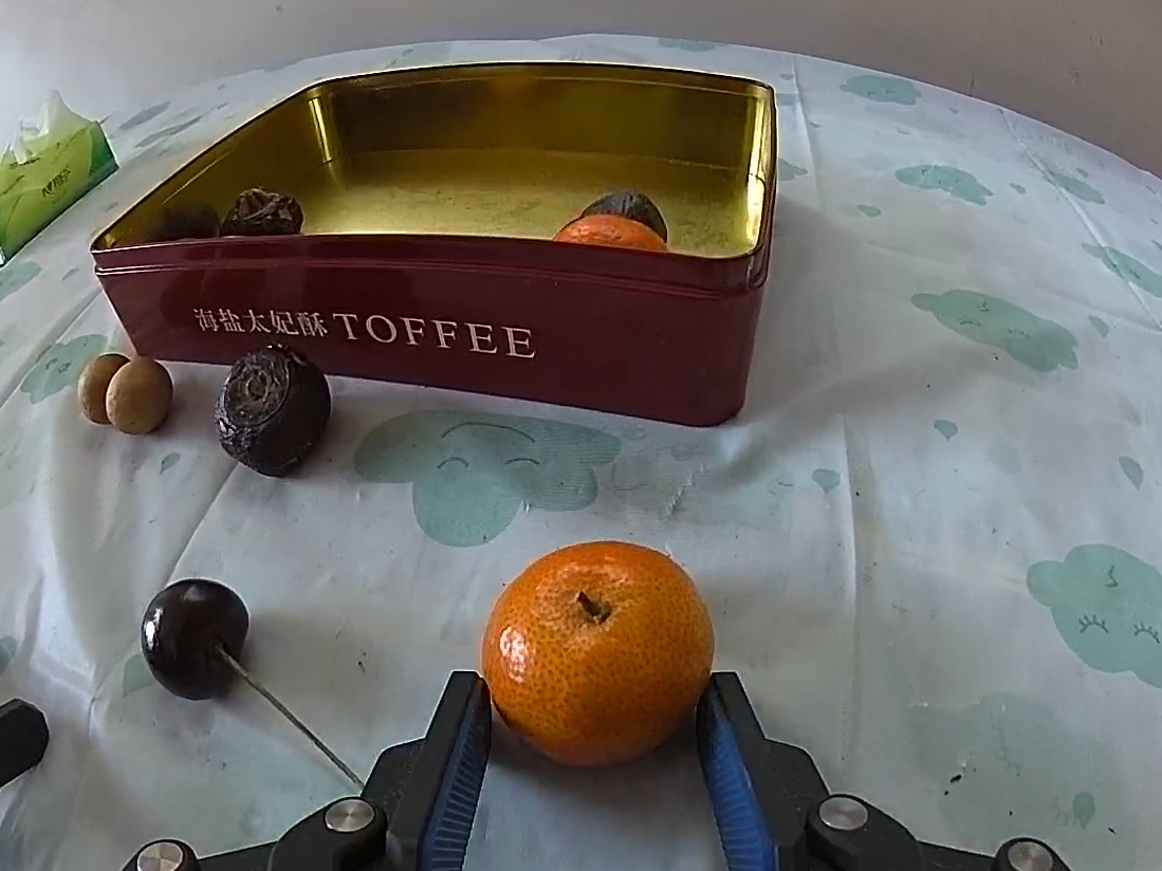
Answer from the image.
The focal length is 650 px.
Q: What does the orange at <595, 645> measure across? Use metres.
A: 0.038 m
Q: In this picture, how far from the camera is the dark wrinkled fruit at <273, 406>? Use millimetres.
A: 158 mm
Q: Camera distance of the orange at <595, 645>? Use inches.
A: 4.1 in
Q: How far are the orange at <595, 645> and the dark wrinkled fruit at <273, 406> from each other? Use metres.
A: 0.114 m
